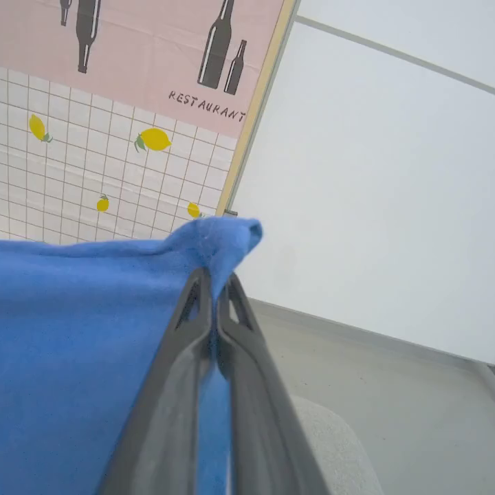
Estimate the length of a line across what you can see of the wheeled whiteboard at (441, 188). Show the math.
True size ≈ 81.9 cm
Opposite edges: (391, 336), (476, 89)
Size in pixels = √((476 − 391)² + (336 − 89)²) = 261 px
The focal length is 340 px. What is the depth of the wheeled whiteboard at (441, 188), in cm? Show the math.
Distance = focal length × true size / size in pixels = 340 × 81.9 / 261 = 106.7 cm
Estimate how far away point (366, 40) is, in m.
0.810
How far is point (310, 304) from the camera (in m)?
1.194
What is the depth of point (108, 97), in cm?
77.0
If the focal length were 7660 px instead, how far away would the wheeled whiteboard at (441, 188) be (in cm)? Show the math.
Distance = focal length × true size / size in pixels = 7660 × 81.9 / 261 = 2403.7 cm
